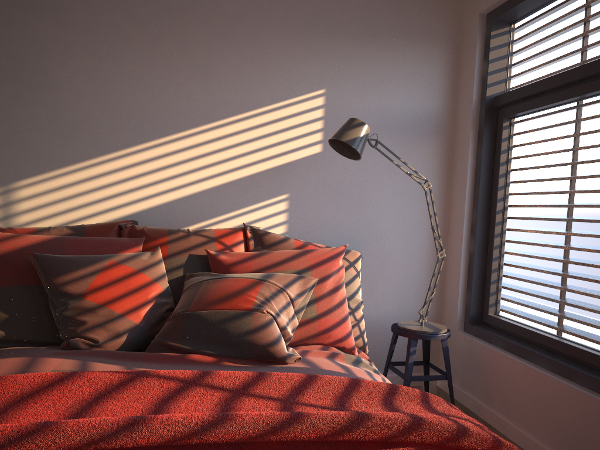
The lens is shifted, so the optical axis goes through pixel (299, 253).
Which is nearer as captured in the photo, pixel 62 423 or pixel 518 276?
pixel 62 423

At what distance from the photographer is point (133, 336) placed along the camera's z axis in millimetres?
2167

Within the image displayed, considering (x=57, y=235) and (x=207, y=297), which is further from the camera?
(x=57, y=235)

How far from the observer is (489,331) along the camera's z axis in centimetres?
302

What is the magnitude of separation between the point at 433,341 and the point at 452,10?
2127 millimetres

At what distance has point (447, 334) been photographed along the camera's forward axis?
2.88m

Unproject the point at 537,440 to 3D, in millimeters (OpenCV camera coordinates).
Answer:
(1137, 896, 2489)

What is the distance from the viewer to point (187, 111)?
3.00m

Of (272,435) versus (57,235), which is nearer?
(272,435)

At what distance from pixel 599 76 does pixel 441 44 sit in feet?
3.76

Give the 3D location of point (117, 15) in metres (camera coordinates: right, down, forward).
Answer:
(-1.01, -1.32, 2.88)

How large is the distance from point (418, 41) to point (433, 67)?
0.62ft

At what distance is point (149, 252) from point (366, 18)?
1.92m

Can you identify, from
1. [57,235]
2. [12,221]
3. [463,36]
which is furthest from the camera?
[463,36]

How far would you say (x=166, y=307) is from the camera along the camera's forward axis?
92.3 inches

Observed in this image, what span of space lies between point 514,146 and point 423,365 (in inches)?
55.4

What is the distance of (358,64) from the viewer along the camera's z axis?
3181 millimetres

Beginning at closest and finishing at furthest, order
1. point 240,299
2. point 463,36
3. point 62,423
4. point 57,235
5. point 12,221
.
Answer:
point 62,423 < point 240,299 < point 57,235 < point 12,221 < point 463,36

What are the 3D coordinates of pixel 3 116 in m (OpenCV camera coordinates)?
(-1.60, -0.74, 2.81)

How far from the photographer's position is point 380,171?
327 cm

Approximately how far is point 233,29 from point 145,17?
0.49 m

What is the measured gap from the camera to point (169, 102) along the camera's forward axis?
2977 mm

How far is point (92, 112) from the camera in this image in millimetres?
2899
